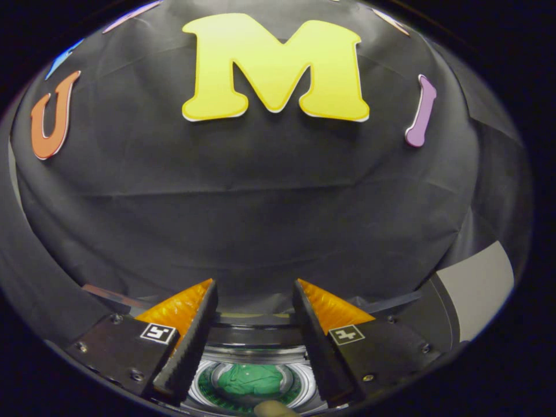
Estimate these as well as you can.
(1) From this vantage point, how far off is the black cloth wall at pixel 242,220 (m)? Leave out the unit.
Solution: 0.437
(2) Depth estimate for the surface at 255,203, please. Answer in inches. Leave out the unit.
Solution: 16.3
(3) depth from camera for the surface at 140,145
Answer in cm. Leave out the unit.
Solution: 28.5
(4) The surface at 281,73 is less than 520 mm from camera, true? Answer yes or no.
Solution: yes
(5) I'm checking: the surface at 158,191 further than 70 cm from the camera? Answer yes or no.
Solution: no
